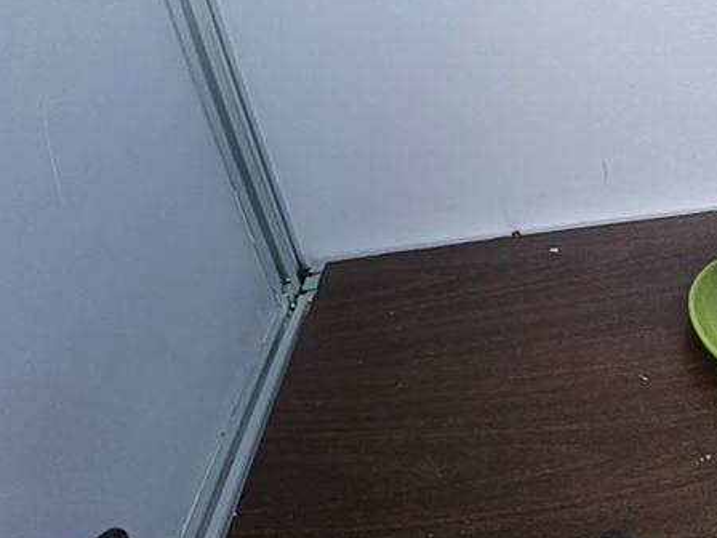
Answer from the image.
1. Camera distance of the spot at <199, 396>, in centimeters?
Depth: 36.1 cm.
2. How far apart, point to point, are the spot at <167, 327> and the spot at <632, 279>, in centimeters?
Looks like 33.3 cm.
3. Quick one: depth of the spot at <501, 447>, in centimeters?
27.1 cm or so.
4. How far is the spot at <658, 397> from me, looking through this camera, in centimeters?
Looks like 26.5 cm.
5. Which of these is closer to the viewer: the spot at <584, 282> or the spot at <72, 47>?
Looks like the spot at <72, 47>.
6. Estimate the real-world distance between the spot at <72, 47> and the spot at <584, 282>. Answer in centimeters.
About 38.4 cm.
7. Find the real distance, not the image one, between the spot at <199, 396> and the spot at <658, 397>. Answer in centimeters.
Close to 29.8 cm.
